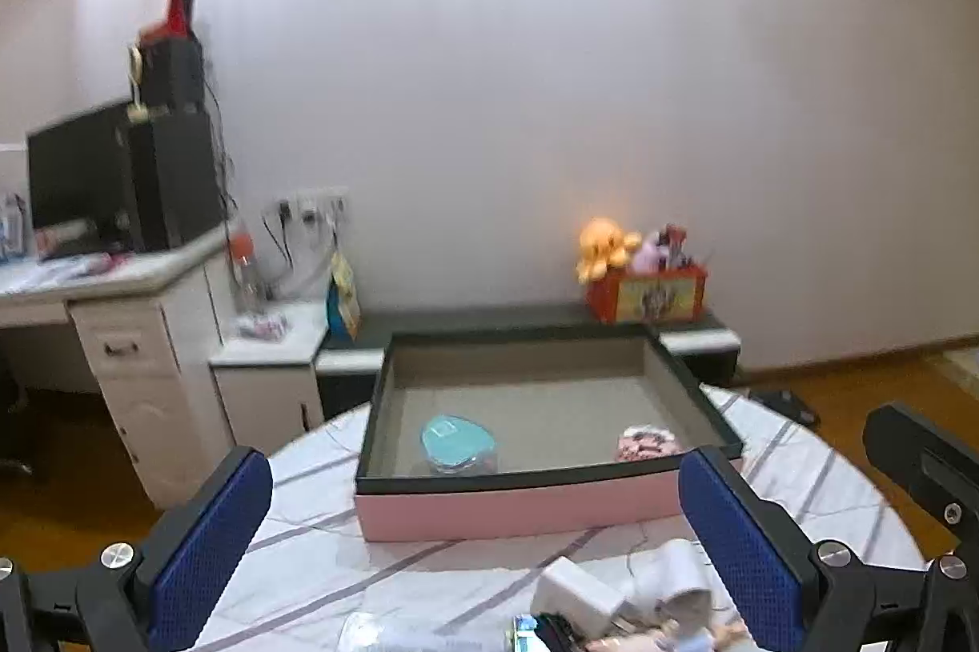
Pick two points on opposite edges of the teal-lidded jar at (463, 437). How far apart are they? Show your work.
Physical span: about 4.9 cm
Edges: (425, 451), (487, 430)
Apparent span = sqrt((487 - 425)^2 + (451 - 430)^2) = 65 px
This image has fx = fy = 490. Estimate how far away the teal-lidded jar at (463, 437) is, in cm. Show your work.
Depth = focal length * physical span / apparent span = 490 * 4.9 / 65 = 36.9 cm
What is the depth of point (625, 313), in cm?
134.3
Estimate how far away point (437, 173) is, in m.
1.384
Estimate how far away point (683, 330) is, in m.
1.311
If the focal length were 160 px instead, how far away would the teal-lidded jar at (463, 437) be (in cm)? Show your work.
Depth = focal length * physical span / apparent span = 160 * 4.9 / 65 = 12.1 cm
